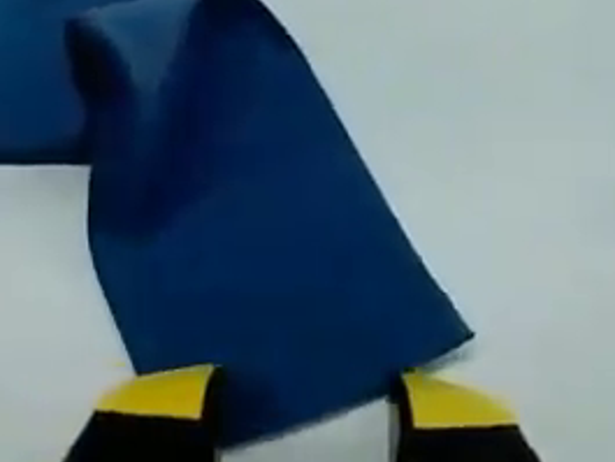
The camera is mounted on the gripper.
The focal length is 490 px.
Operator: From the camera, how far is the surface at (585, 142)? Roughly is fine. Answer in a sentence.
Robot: In camera coordinates, the surface at (585, 142) has a depth of 163 millimetres.
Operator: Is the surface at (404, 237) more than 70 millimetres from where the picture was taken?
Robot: yep
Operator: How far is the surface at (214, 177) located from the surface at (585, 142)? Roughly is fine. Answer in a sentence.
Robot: A straight line from the surface at (214, 177) to the surface at (585, 142) would be 137 millimetres long.
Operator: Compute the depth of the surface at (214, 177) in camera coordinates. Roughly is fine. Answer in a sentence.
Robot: In camera coordinates, the surface at (214, 177) has a depth of 154 millimetres.
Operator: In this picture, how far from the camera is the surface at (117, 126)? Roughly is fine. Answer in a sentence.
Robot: The camera depth at the surface at (117, 126) is 138 millimetres.
